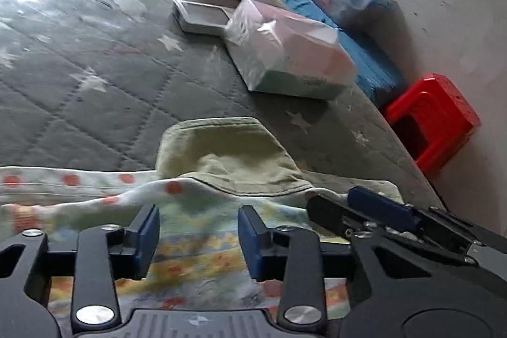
> Who's farther from the camera here, the grey quilted table cover or the box at [283, 52]? Reply in plain English.
The box lies farther out.
> What width must the gripper clear to close on the box at [283, 52]? Reply in plain English.
7.8 cm or so.
